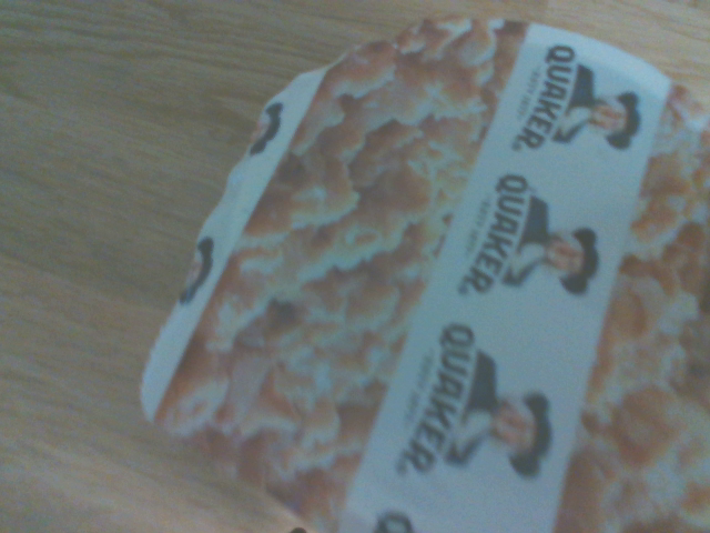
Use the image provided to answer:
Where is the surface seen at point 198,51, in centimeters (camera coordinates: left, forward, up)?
(5.2, 22.3, 6.9)

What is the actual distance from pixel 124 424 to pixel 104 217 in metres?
0.06

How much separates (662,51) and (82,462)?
8.25 inches

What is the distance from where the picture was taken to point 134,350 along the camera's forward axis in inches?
7.43

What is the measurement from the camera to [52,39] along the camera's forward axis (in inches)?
8.90

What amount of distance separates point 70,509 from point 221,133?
0.11 m

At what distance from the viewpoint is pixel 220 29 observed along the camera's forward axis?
226 mm

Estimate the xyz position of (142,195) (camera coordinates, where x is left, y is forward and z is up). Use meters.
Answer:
(0.065, 0.205, 0.019)

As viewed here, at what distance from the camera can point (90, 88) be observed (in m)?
0.22

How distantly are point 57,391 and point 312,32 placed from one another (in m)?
0.14

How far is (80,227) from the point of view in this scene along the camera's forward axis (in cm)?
20.2

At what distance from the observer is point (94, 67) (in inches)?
8.72

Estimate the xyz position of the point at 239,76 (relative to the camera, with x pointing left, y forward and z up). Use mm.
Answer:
(38, 219, 60)

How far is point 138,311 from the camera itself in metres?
0.19

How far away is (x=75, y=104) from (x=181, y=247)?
6.2 centimetres

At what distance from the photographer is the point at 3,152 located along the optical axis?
211mm

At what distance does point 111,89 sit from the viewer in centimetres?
21.8

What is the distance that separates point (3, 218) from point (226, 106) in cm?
7.5
